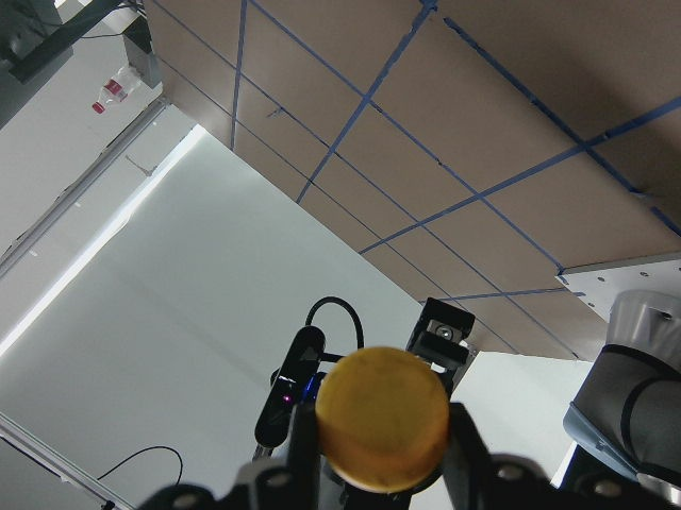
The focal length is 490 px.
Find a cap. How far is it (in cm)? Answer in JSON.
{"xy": [383, 420], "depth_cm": 13.4}
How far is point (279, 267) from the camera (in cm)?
251.8
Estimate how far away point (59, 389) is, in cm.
232.3
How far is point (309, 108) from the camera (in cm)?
92.0
